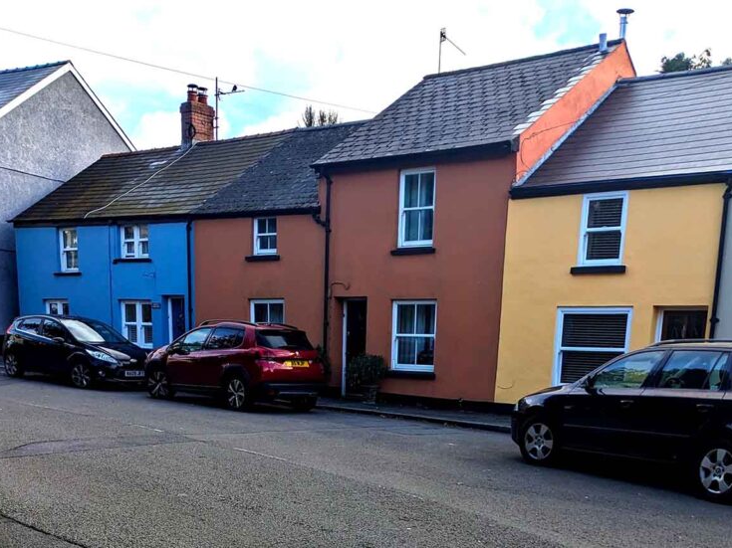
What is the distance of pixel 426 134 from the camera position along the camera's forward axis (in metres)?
14.1

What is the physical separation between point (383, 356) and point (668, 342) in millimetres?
7272

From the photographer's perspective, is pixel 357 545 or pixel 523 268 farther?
pixel 523 268

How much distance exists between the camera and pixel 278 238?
16.1 m

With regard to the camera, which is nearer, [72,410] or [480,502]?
[480,502]

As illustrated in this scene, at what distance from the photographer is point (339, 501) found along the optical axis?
598cm

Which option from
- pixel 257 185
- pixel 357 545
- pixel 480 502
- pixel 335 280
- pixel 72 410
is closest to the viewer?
pixel 357 545

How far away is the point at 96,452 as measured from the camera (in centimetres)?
755

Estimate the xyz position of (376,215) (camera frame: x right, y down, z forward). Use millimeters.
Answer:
(254, -1367, 14425)

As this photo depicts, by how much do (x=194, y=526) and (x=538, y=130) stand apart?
10.5 metres

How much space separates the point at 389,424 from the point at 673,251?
5.94 meters

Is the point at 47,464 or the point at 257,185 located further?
the point at 257,185

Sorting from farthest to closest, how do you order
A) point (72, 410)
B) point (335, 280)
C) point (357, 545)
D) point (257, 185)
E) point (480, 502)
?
point (257, 185), point (335, 280), point (72, 410), point (480, 502), point (357, 545)

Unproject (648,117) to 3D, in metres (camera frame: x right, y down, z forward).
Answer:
(5.99, -3.31, 13.19)

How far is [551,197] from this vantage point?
12.1 meters

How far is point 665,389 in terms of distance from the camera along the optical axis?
7.39m

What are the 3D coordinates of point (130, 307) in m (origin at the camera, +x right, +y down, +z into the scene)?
(-7.42, 1.07, 19.51)

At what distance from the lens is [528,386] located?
12217 mm

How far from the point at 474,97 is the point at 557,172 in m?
3.42

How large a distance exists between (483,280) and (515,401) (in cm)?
251

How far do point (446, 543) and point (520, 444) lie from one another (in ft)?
12.8

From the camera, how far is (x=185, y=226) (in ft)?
58.9

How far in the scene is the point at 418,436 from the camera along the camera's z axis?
10258 millimetres
